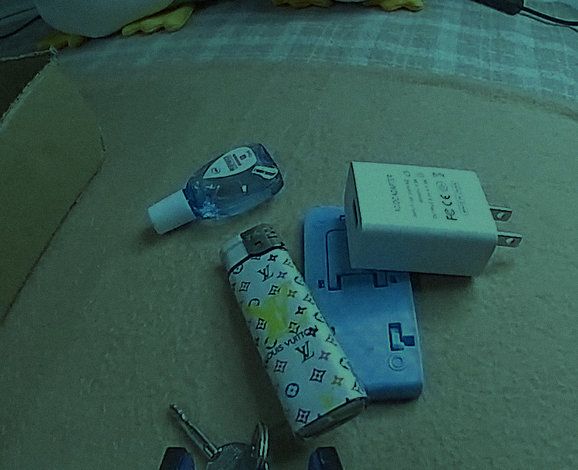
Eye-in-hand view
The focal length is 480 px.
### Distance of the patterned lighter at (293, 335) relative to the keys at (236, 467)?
4.5 cm

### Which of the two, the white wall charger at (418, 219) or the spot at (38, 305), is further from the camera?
the spot at (38, 305)

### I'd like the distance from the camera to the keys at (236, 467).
13.3 cm

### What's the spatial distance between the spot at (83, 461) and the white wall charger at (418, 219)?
13.9 cm

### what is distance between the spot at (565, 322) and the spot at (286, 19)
26.0 cm

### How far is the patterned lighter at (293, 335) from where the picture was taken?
14.0 cm

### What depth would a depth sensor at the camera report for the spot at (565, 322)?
14.6 cm

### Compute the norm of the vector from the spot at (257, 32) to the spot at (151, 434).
26.0 cm

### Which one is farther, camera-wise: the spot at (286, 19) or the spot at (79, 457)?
the spot at (286, 19)

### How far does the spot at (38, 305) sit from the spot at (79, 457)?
7.5 cm

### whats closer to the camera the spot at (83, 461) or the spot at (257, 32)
the spot at (83, 461)

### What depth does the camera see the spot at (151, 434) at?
14.4 cm

